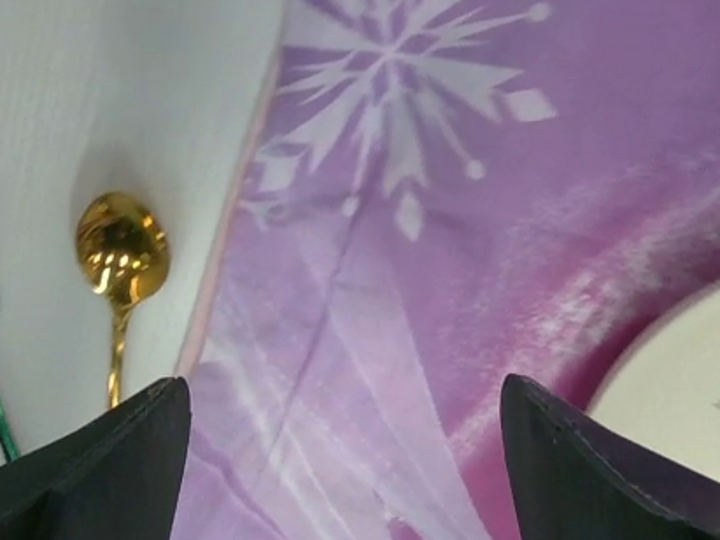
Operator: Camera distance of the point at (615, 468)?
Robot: ~92 millimeters
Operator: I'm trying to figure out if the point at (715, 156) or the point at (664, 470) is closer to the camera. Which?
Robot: The point at (664, 470)
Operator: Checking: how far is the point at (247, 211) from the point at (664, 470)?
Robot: ~196 millimeters
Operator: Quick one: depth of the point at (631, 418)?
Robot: ~312 millimeters
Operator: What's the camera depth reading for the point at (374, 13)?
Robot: ~241 millimeters
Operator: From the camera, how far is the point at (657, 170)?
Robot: ~275 millimeters
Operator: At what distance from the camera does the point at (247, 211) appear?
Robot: ~261 millimeters
